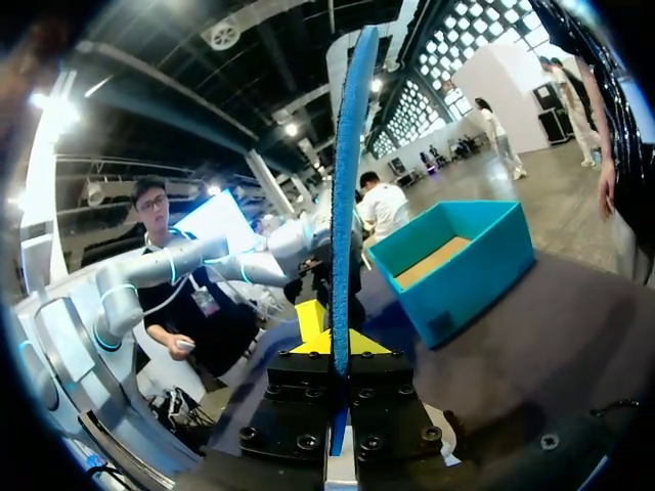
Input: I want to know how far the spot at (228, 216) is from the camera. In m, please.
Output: 1.81
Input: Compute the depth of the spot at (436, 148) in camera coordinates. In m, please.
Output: 6.37
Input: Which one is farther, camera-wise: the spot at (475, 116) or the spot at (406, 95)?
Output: spot at (406, 95)
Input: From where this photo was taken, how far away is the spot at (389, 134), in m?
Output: 6.81
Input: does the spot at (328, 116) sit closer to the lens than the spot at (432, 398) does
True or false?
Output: False.
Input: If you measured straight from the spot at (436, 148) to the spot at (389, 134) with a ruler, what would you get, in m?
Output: 1.76
